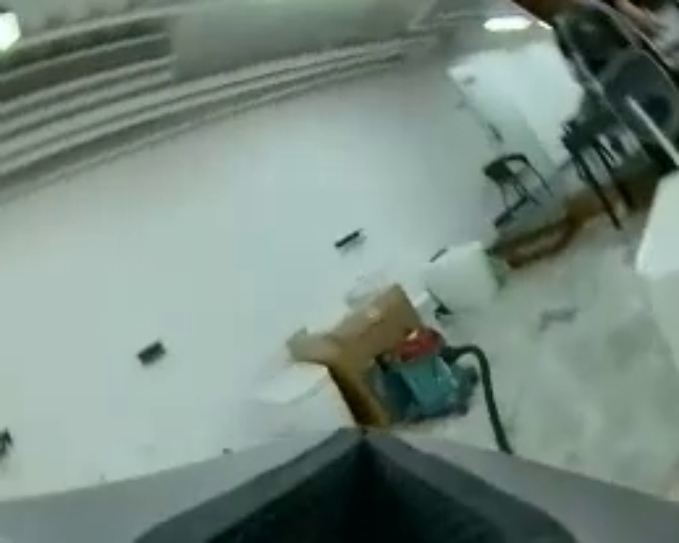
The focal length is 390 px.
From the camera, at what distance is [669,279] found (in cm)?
74.0

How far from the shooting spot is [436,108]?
4.408 meters

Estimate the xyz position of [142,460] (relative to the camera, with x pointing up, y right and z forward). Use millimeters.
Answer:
(-1222, -1261, 2323)

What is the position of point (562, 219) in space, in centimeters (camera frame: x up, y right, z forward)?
(46.2, 206.6, 332.0)

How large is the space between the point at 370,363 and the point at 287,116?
2.416 m

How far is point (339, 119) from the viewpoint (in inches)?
146.06

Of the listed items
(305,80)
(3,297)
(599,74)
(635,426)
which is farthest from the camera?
(305,80)

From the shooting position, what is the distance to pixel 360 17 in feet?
11.425

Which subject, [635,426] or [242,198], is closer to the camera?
[635,426]

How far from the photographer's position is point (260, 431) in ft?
8.832

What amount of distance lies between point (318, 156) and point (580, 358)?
2.690 meters

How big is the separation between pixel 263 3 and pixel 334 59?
3.004ft

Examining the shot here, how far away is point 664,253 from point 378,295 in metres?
1.706

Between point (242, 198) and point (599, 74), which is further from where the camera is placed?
point (242, 198)

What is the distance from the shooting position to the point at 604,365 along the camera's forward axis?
1.463 meters

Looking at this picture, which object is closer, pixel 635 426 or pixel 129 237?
pixel 635 426

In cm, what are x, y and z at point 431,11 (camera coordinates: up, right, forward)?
(275.4, 95.6, 360.6)

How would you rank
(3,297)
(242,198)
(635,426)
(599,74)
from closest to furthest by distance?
(635,426) < (599,74) < (3,297) < (242,198)

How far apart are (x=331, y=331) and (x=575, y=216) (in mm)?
2667

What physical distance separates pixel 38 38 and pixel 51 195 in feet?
3.954

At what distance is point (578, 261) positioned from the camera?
105.80 inches

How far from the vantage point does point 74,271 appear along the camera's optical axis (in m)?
2.412

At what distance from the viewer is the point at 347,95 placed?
383.6 centimetres
